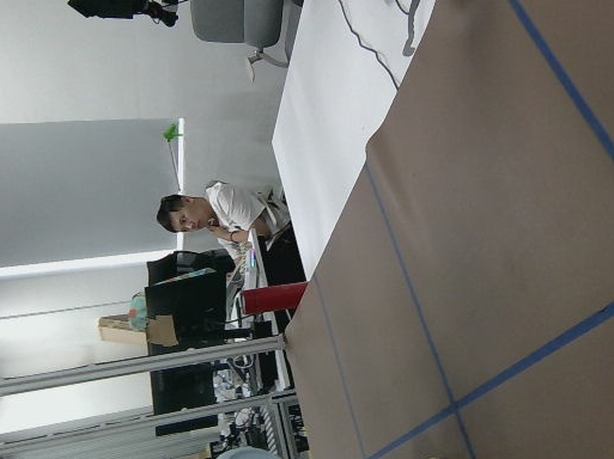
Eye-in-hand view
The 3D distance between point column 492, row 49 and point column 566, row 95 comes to 117 millimeters.
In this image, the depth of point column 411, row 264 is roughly 783 millimeters.
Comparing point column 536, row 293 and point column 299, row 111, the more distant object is point column 299, row 111.
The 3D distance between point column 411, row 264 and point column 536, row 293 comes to 262 millimeters.
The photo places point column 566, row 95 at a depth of 465 millimeters.
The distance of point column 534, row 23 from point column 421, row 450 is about 606 millimeters.
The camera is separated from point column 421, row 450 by 814 millimeters.
